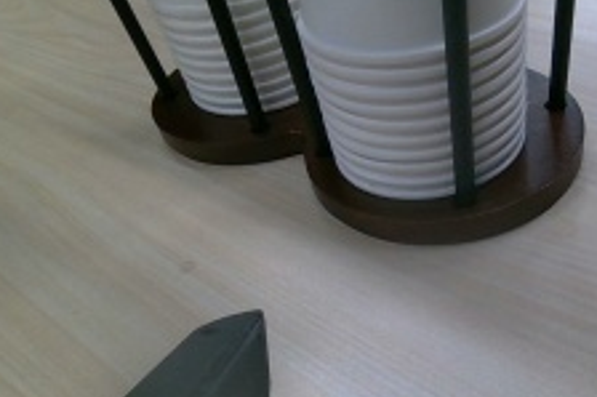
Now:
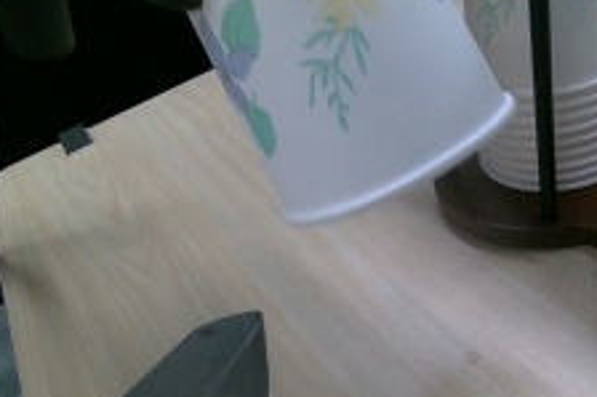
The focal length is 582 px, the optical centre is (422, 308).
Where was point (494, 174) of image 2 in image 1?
[204, 103]
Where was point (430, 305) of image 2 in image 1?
[148, 227]
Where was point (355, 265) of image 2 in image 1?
[71, 202]
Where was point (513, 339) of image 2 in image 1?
[227, 245]
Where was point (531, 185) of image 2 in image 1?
[239, 108]
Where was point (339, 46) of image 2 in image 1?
out of view
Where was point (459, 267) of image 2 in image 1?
[179, 190]
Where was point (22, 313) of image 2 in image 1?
out of view
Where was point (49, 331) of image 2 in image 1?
out of view
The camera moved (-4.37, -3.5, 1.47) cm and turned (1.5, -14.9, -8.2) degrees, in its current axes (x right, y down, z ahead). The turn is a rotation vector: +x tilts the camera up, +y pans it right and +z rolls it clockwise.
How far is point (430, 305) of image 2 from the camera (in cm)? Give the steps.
In image 1: (148, 227)
Lens distortion: small
With the camera's turn undone = (148, 227) rotated by (-1.5, 14.9, 8.2) degrees = (328, 223)
Shift in x = 328 - 430 = -102 px
Pixels from centre = 328 - 422 = -94 px
Depth = (focal length × move right - pixels from centre × move ahead) / shift = (582 × (-4.37) - (-94) × 1.47) / (-102) = (-2543.34 - (-138.18)) / (-102) = -2405.16 / (-102) = 23.6 cm
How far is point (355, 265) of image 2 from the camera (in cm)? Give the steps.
In image 1: (71, 202)
Lens distortion: small
With the camera's turn undone = (71, 202) rotated by (-1.5, 14.9, 8.2) degrees = (269, 195)
Shift in x = 269 - 355 = -86 px
Pixels from centre = 269 - 422 = -153 px
Depth = (focal length × move right - pixels from centre × move ahead) / shift = (582 × (-4.37) - (-153) × 1.47) / (-86) = (-2543.34 - (-224.91)) / (-86) = -2318.43 / (-86) = 27.0 cm
